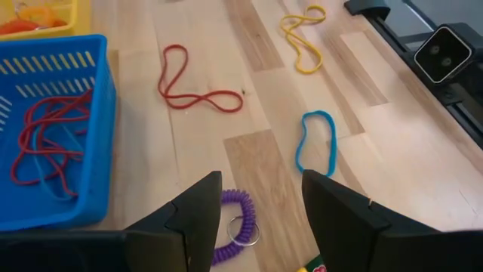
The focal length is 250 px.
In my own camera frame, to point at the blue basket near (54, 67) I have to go up.
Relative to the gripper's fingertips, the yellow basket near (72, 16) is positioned 15.9 cm to the left, 8.3 cm up and 13.7 cm forward.
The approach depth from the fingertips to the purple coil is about 6.8 cm.
